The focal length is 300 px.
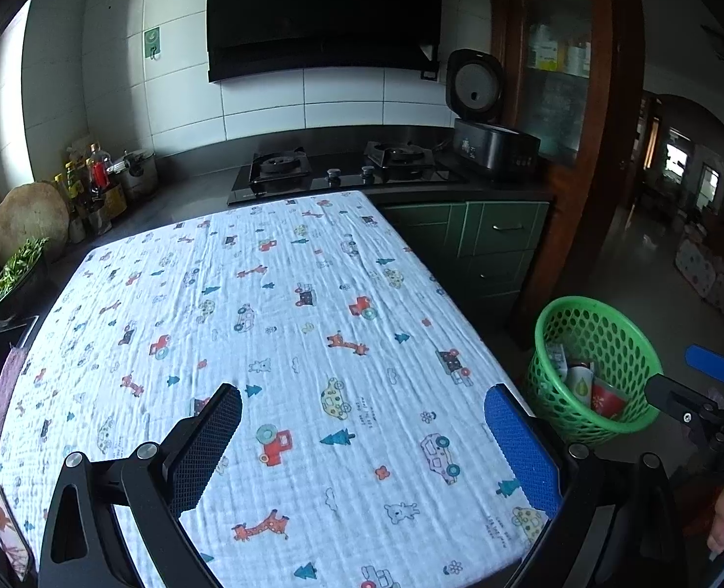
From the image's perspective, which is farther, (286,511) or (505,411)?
(286,511)

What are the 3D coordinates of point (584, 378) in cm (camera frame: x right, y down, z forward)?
(36.4, 13.6, 38.3)

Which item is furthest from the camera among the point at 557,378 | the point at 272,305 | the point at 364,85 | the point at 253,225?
the point at 364,85

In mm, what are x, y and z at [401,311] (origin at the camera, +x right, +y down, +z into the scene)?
(52, 23, 399)

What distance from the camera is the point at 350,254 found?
507 mm

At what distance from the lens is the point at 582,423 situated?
0.941 feet

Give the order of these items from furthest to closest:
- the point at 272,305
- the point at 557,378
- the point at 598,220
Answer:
the point at 598,220, the point at 272,305, the point at 557,378

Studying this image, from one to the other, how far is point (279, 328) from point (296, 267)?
0.455ft

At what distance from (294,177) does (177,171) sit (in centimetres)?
57.7

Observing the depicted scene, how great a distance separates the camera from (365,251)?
1.687 ft

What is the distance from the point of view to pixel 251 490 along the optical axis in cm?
21.3

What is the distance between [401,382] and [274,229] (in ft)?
1.367

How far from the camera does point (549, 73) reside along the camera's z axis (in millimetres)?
787

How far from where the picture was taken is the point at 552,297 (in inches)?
43.70

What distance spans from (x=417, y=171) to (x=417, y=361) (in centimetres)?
81.5

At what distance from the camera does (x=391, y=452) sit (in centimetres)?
24.9

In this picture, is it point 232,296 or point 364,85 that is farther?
point 364,85

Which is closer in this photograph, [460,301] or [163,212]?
[163,212]

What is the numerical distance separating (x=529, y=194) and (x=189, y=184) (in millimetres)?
1233

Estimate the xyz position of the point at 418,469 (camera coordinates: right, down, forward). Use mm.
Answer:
(50, 157, 234)

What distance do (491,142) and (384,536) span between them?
1.041m

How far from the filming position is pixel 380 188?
2.696 ft

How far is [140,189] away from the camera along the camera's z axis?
844 millimetres
